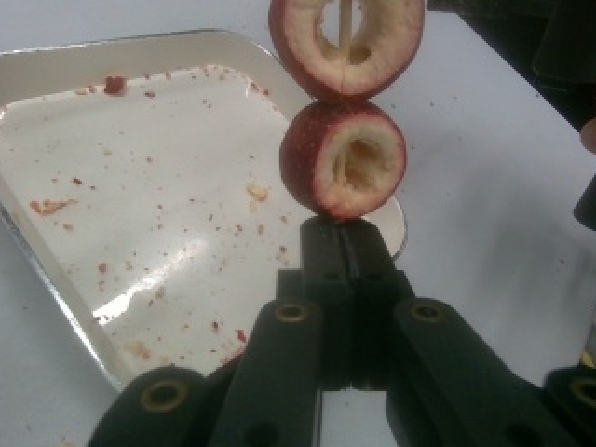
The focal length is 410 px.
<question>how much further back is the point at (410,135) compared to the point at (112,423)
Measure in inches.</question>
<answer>approx. 8.9 inches</answer>
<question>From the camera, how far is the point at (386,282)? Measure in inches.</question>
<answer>approx. 3.0 inches</answer>
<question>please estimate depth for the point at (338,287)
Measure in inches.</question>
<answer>approx. 3.0 inches</answer>
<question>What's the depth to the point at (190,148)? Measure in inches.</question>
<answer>approx. 7.2 inches</answer>
